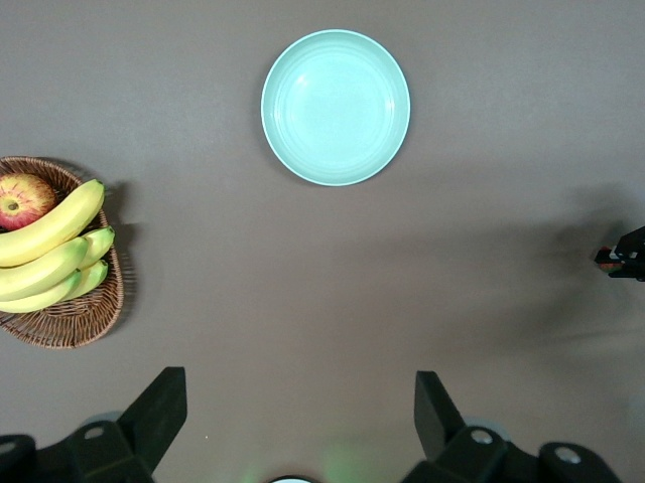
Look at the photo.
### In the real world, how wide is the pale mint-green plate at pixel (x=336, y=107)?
about 20.0 cm

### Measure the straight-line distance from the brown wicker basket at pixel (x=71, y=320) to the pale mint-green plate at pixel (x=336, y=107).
about 50.6 cm

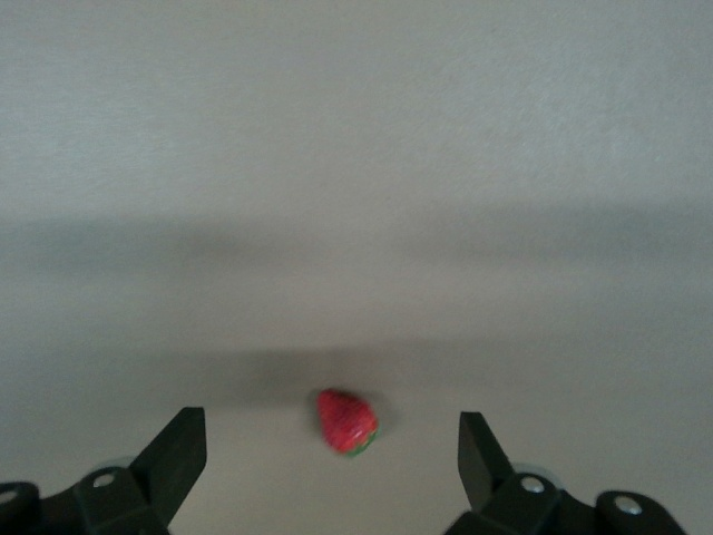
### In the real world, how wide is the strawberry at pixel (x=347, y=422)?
about 3.0 cm

